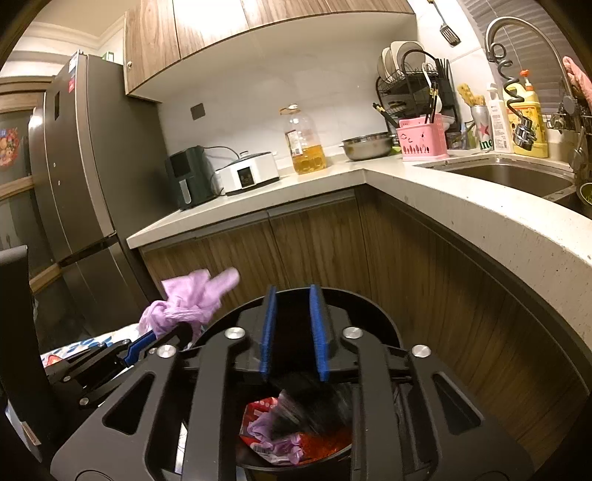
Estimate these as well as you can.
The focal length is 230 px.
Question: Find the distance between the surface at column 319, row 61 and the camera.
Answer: 99.6 cm.

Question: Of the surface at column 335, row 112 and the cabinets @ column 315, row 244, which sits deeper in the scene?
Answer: The surface at column 335, row 112.

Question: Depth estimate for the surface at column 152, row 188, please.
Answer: 102.2 cm.

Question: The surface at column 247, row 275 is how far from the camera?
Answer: 82.4 cm.

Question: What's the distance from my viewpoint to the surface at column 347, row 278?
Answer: 81.1 cm.

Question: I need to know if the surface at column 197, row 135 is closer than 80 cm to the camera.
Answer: No.

